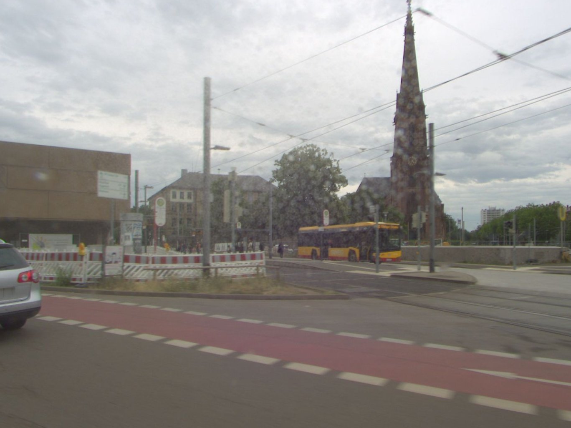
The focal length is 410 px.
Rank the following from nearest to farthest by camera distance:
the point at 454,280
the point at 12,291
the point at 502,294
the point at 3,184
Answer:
1. the point at 12,291
2. the point at 502,294
3. the point at 454,280
4. the point at 3,184

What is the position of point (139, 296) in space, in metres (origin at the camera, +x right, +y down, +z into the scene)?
(-3.75, 2.05, 10.55)

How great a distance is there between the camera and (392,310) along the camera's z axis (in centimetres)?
905

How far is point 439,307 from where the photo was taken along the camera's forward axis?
979cm

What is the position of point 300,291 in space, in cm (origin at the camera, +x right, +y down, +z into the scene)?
(44, 215, 1163)

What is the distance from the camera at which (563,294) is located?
1235 cm

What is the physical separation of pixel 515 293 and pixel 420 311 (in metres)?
5.82

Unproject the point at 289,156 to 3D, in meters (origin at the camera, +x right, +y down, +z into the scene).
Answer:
(0.74, -10.48, 78.86)

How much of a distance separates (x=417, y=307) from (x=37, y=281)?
7.87m

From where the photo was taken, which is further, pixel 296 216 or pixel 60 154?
pixel 296 216

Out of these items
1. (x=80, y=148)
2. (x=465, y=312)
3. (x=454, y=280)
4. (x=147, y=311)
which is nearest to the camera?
(x=147, y=311)

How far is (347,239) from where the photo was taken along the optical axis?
32.5 meters

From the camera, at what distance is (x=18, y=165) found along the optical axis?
88.4ft

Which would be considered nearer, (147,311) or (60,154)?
(147,311)

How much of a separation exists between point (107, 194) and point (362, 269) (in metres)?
15.6

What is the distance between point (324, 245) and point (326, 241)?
568 mm

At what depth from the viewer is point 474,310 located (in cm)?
921

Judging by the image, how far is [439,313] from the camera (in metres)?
8.92

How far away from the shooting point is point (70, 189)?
2815cm

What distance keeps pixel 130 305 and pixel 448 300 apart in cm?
817

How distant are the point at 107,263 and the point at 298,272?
1230 centimetres

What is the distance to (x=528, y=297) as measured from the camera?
11.7 metres
